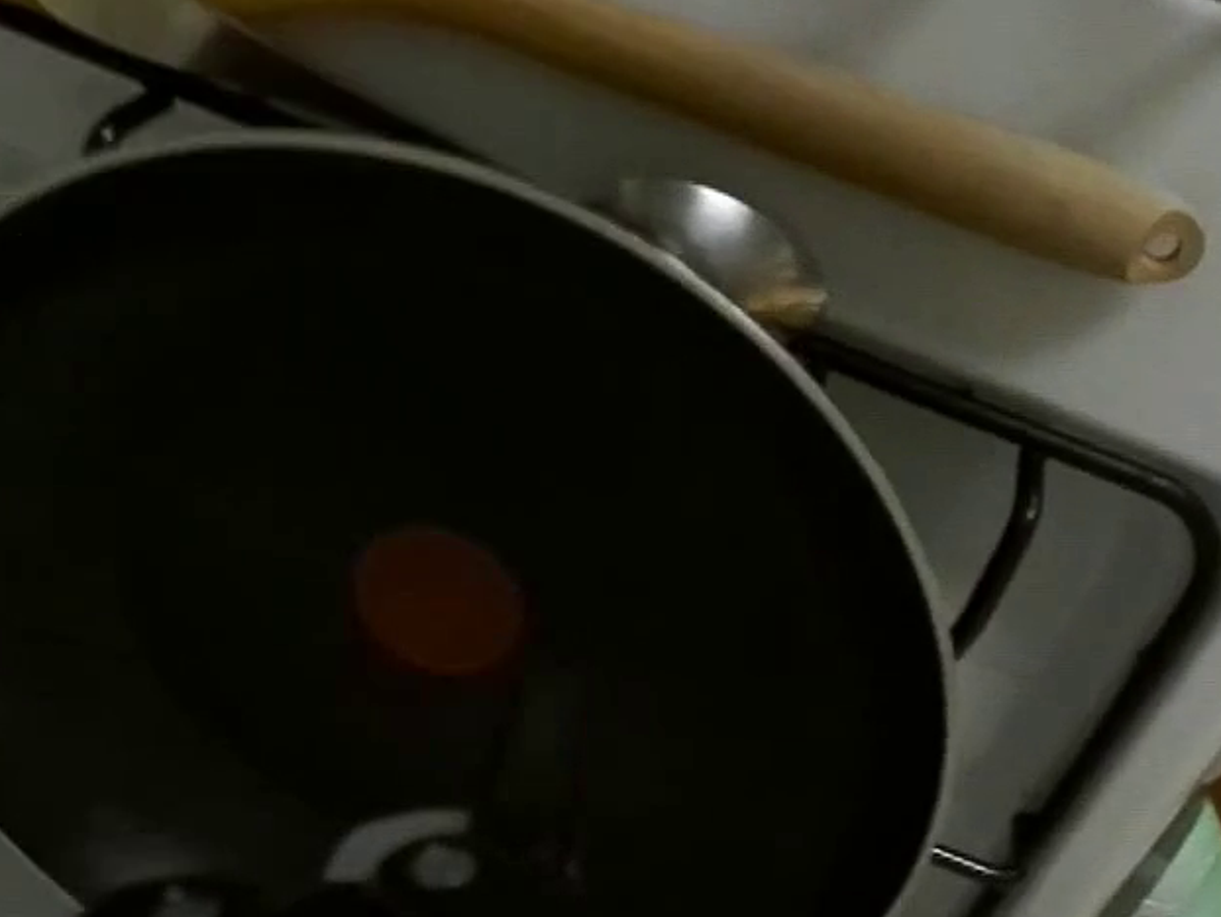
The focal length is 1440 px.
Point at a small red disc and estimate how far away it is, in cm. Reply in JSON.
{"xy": [436, 601], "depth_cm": 37.5}
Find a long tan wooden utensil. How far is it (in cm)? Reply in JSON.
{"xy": [801, 108], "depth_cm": 30.7}
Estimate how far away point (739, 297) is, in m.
0.338
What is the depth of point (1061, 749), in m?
0.398
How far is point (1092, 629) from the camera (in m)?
0.377
